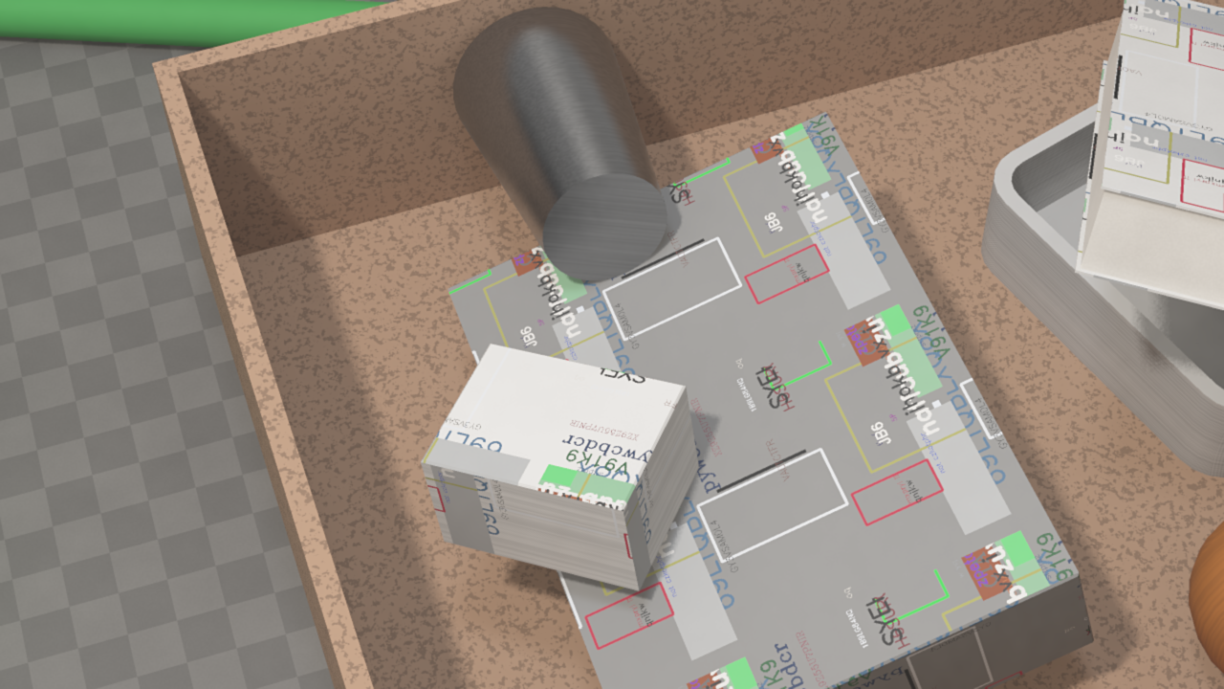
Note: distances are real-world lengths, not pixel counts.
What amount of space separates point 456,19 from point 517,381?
0.599ft

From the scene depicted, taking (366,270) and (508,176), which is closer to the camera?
(508,176)

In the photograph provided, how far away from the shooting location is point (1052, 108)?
1.007 meters

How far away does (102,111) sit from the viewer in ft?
3.341

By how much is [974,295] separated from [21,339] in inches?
15.86

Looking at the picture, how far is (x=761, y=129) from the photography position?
1.002 metres

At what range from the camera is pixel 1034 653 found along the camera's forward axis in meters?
0.786

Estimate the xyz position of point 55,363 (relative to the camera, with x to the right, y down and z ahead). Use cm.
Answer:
(-23.2, 0.8, 93.4)

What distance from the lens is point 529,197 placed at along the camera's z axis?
2.780 ft

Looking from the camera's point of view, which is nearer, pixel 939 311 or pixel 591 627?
pixel 591 627

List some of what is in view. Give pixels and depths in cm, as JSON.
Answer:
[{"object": "cup", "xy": [563, 140], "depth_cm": 84.5}]

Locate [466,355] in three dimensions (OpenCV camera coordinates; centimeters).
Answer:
(-6.1, 0.5, 93.0)

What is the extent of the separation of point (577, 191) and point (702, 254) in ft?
0.191

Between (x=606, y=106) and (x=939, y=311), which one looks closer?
(x=606, y=106)

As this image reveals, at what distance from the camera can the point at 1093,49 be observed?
1.029m

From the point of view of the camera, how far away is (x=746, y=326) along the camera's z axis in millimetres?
833

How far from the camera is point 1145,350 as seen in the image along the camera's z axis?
878 mm

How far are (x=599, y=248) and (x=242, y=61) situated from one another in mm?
160
